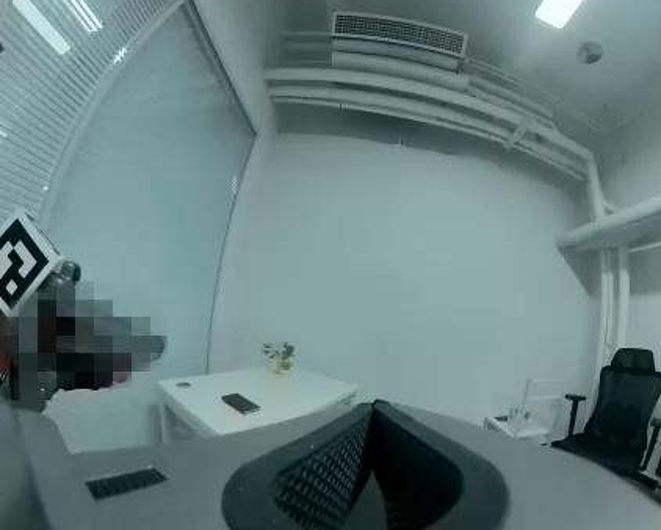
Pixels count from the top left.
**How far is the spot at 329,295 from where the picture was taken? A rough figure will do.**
Roughly 1.8 metres

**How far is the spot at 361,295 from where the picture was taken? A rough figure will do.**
Roughly 1.7 metres

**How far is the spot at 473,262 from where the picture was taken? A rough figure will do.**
Roughly 1.7 metres

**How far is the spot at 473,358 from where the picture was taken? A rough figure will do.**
Roughly 1.5 metres

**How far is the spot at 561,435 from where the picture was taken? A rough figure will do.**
Roughly 1.2 metres

